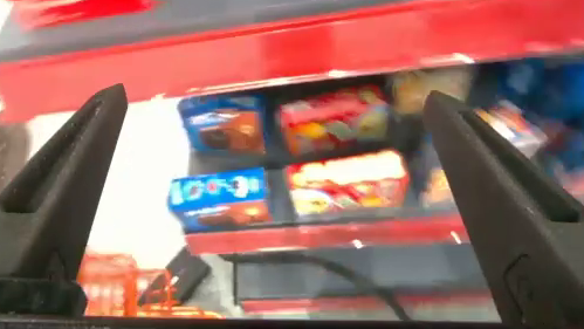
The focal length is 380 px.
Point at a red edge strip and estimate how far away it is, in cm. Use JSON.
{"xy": [544, 18], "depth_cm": 21.3}
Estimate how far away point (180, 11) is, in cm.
24.7
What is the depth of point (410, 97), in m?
0.569
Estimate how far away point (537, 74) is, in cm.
51.5
